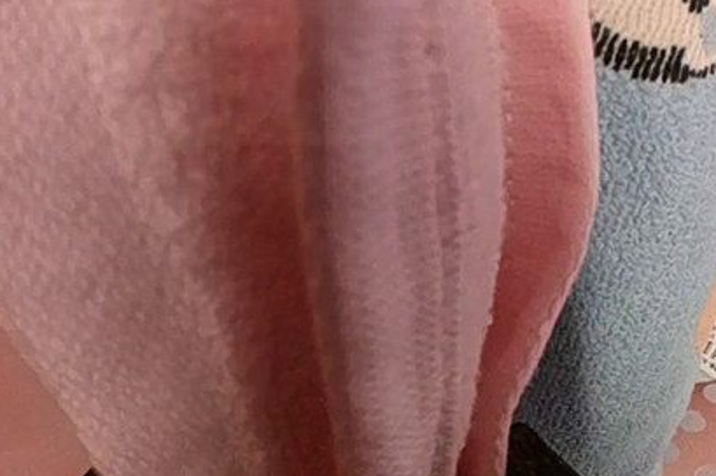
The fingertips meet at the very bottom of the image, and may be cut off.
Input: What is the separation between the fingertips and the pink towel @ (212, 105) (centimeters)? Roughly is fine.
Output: 7 centimetres
